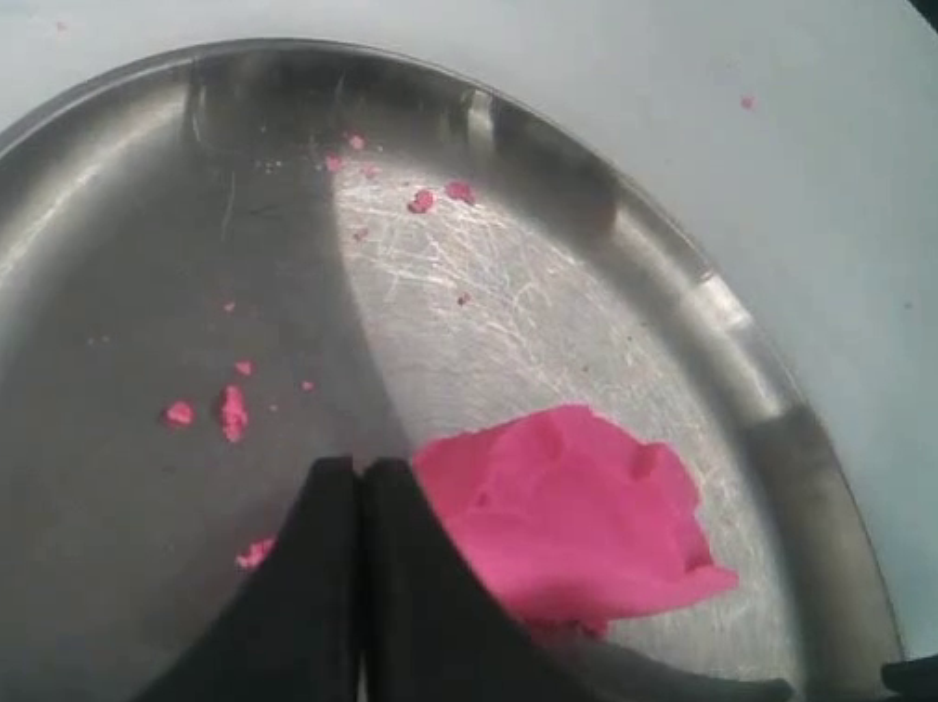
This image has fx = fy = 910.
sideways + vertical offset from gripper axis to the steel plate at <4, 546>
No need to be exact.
left 59 mm, down 23 mm
